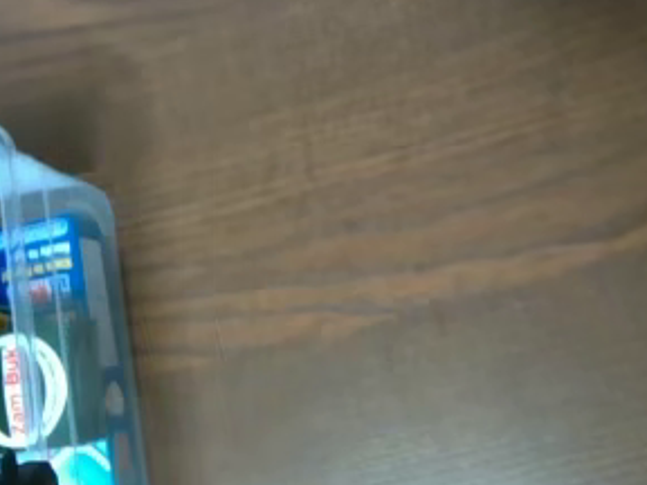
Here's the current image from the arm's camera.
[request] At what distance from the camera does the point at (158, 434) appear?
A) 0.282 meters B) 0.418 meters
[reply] B
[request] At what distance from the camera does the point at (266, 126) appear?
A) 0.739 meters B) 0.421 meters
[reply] B
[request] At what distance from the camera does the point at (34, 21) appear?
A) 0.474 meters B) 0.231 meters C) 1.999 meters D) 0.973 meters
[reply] A
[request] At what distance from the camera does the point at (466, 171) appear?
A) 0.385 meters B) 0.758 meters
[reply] A
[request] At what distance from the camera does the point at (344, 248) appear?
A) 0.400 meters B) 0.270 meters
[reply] A
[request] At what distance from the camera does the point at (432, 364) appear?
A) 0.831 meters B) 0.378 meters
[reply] B
